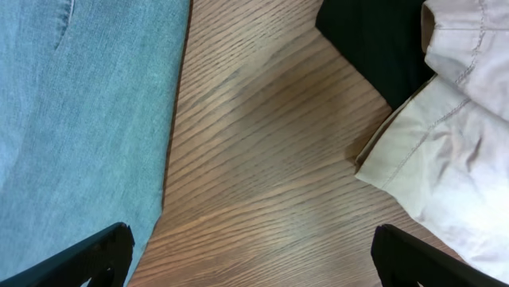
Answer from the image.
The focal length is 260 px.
[request] Would rotating the camera to the left push the beige garment located at (x=437, y=160) further from the centre of view?
[reply] Yes
[request] If one arm comes in from the left edge of the photo and another from the right, which arm is farther from the jeans located at (x=91, y=51), left or right?
[reply] Right
